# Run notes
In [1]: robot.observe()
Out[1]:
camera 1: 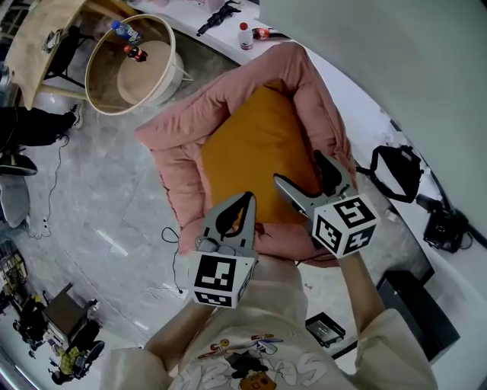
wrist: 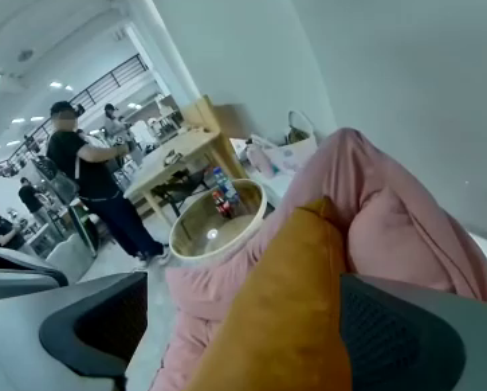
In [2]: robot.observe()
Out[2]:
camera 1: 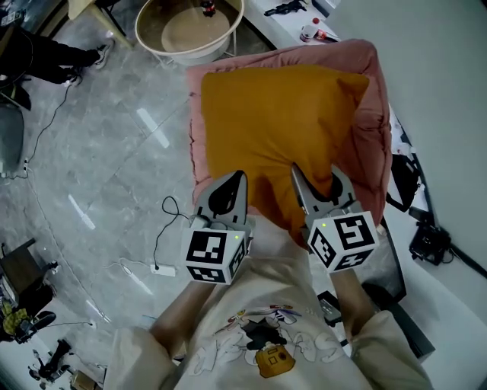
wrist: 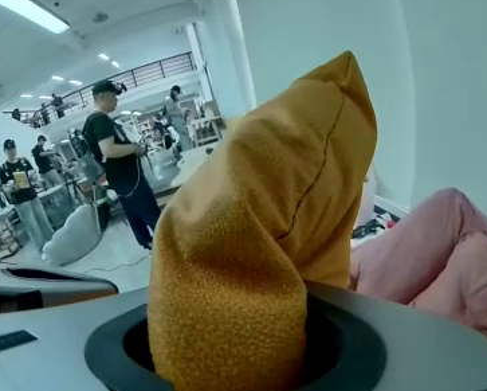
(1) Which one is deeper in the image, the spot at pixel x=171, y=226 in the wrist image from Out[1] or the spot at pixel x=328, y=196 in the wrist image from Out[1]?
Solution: the spot at pixel x=171, y=226 in the wrist image from Out[1]
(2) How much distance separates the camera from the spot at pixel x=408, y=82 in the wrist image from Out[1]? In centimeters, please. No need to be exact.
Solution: 31cm
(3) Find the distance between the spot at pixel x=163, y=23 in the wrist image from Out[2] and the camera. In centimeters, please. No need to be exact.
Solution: 222cm
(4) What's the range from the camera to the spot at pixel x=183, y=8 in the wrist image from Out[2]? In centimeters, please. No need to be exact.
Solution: 218cm
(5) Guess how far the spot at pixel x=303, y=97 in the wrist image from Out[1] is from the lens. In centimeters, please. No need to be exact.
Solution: 77cm
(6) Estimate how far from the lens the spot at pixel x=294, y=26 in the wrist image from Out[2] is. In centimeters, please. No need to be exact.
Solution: 99cm
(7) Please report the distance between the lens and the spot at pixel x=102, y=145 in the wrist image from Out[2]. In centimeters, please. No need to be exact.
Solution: 124cm
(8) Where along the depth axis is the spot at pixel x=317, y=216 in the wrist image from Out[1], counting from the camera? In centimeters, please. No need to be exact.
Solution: 26cm
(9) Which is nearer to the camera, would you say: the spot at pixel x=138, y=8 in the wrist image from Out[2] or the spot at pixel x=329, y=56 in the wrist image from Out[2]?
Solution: the spot at pixel x=329, y=56 in the wrist image from Out[2]
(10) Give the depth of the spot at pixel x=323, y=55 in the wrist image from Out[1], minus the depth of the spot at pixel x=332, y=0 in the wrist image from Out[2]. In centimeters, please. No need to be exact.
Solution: -21cm
